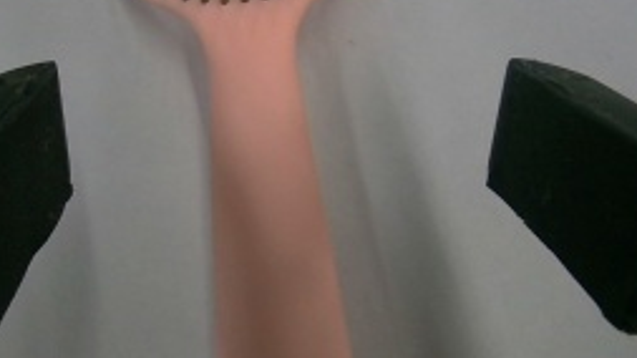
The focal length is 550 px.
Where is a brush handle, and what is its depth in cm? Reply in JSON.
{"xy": [283, 356], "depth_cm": 8.9}
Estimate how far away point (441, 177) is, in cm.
13.5
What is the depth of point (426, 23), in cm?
14.7
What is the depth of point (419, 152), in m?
0.138
